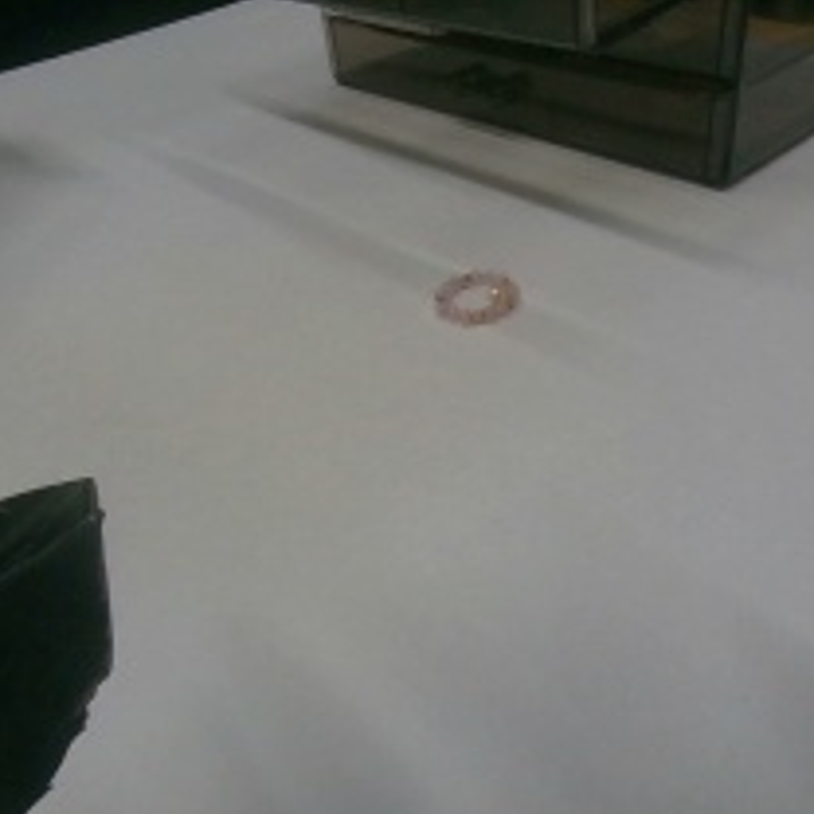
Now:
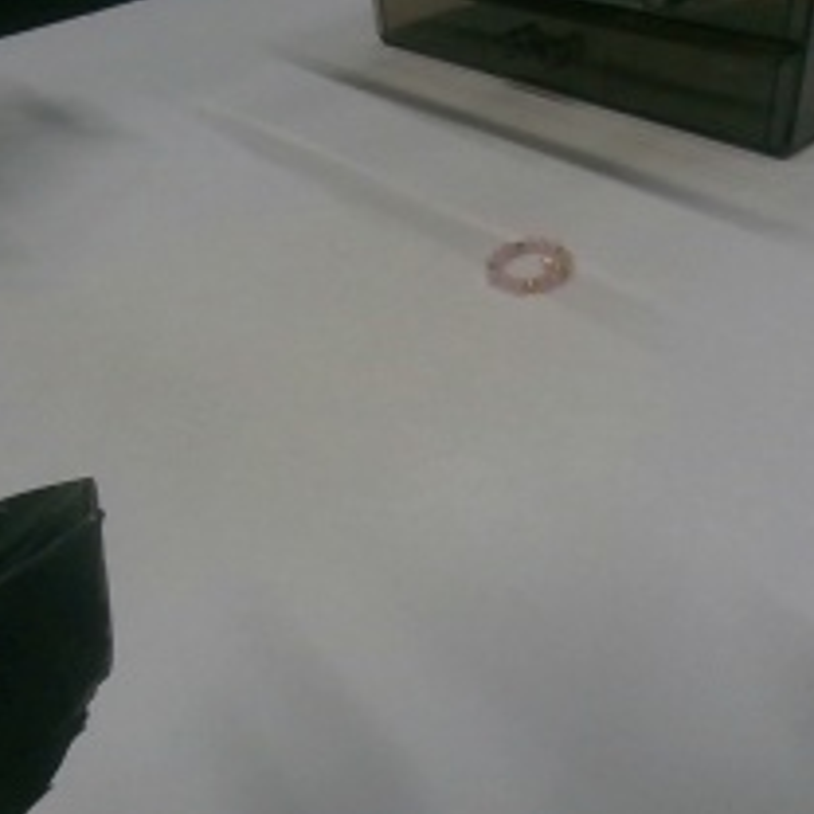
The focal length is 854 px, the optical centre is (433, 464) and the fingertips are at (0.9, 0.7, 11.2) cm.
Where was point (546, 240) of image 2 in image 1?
[493, 272]
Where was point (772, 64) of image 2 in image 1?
[708, 100]
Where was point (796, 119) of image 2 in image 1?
[732, 152]
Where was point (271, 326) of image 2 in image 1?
[226, 360]
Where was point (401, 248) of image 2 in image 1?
[351, 282]
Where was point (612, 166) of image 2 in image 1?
[557, 200]
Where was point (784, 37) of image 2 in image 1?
[717, 74]
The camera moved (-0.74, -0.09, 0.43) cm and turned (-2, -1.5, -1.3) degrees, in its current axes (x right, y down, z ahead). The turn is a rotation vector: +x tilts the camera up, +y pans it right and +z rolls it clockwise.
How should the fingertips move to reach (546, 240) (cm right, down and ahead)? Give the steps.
Match in image 1: (493, 272)
Lens distortion: small
With the camera's turn undone = (493, 272) rotated by (2, 1.5, 1.3) degrees = (521, 242)
Shift in x = 521 - 546 = -25 px
Pixels from centre = 521 - 433 = 88 px
Depth = (focal length × move right - pixels from centre × move ahead) / shift = (854 × (-0.74) - 88 × 0.43) / (-25) = (-631.96 - 37.84) / (-25) = -669.8 / (-25) = 26.8 cm
Right of the camera = (x - centre x) × depth / focal length = (546 - 433) × 26.8 / 854 = 3.5 cm
Down from the camera = (y - centre y) × depth / focal length = (240 - 464) × 26.8 / 854 = -7.0 cm
From the fingertips = (right, down, depth) - fingertips = (3.5, -7.0, 26.8) - (0.9, 0.7, 11.2) = (2.6, -7.7, 15.6) cm
Would the fingertips close on that exact spot? no
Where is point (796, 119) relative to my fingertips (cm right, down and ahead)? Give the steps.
Match in image 1: (732, 152)
Lens distortion: small
With the camera's turn undone = (732, 152) rotated by (2, 1.5, 1.3) degrees = (769, 122)
Shift in x = 769 - 796 = -27 px
Pixels from centre = 769 - 433 = 336 px
Depth = (focal length × move right - pixels from centre × move ahead) / shift = (854 × (-0.74) - 336 × 0.43) / (-27) = (-631.96 - 144.48) / (-27) = -776.44 / (-27) = 28.8 cm
Right of the camera = (x - centre x) × depth / focal length = (796 - 433) × 28.8 / 854 = 12.2 cm
Down from the camera = (y - centre y) × depth / focal length = (119 - 464) × 28.8 / 854 = -11.6 cm
From the fingertips = (right, down, depth) - fingertips = (12.2, -11.6, 28.8) - (0.9, 0.7, 11.2) = (11.3, -12.3, 17.6) cm
Would the fingertips close on that exact spot? no
